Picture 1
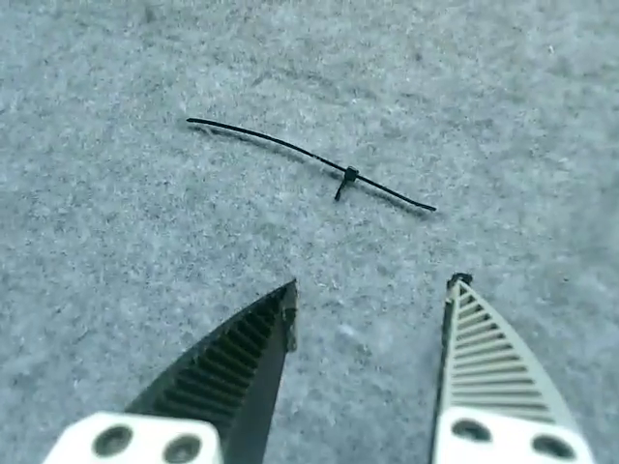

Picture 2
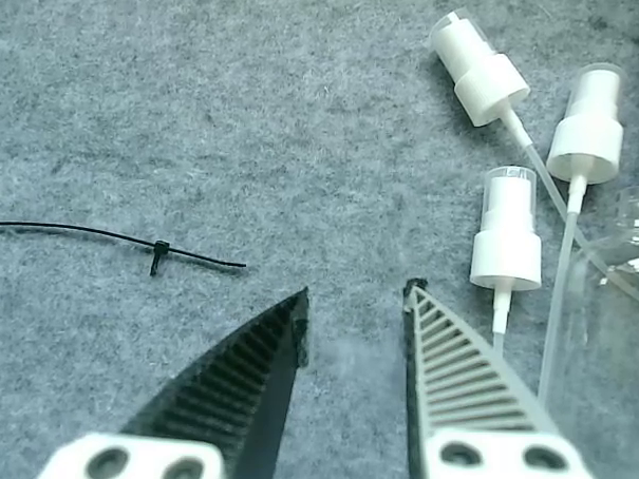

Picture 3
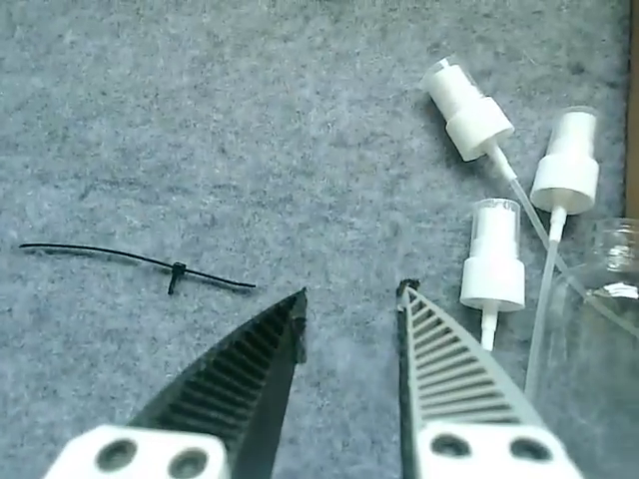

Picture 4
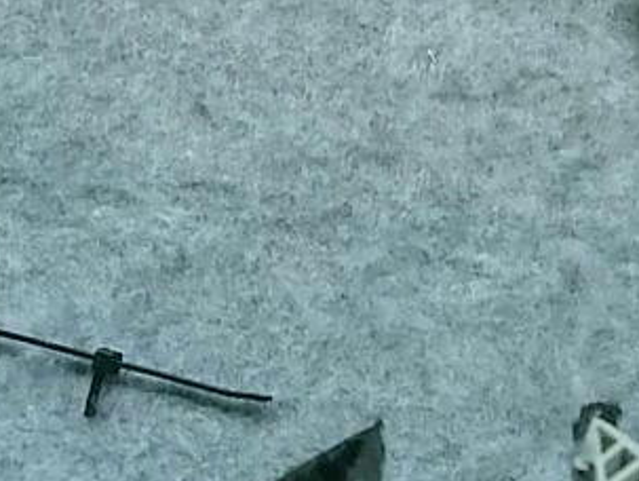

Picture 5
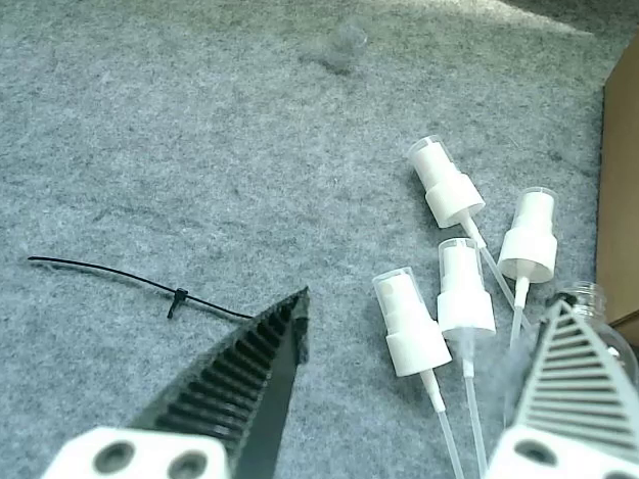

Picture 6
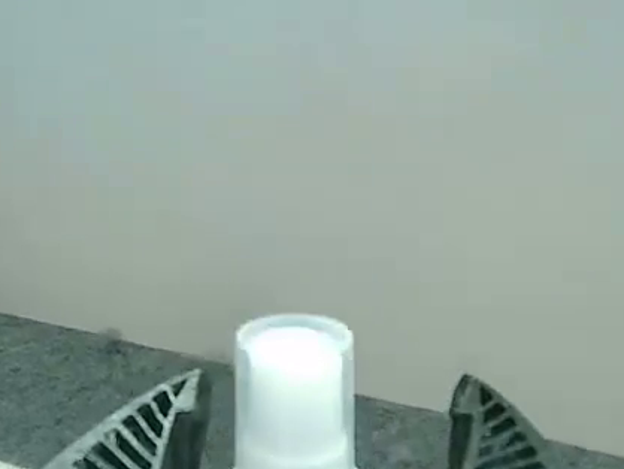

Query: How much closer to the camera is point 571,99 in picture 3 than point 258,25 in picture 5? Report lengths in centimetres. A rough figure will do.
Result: 8 cm
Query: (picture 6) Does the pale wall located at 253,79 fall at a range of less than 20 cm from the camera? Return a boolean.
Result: false
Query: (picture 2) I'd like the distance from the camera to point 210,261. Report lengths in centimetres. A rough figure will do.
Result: 19 cm
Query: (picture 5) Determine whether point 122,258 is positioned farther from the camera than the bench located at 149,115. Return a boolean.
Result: false
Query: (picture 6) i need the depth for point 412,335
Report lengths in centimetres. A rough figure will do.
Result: 30 cm
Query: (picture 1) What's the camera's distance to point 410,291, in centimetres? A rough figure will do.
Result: 16 cm
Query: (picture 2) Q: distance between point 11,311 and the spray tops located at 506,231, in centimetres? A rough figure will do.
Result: 19 cm
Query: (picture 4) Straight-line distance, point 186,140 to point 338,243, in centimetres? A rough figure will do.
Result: 4 cm
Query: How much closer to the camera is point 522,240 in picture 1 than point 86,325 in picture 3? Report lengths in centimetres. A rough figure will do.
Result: 4 cm
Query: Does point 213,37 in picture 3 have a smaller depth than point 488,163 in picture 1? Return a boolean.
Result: false
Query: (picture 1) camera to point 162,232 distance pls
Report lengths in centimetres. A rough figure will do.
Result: 18 cm
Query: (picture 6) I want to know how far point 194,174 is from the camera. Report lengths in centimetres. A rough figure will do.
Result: 30 cm
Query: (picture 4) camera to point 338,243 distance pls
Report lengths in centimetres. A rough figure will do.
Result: 20 cm
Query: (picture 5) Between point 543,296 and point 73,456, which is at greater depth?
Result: point 543,296
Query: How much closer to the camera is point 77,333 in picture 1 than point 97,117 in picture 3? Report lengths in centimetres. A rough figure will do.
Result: 5 cm
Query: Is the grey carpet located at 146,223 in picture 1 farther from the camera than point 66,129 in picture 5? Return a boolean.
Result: false
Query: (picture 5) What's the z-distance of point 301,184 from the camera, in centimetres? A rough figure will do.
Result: 23 cm
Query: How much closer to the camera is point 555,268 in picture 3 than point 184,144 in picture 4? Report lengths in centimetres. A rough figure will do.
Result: 3 cm
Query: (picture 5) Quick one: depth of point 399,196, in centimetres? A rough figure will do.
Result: 23 cm
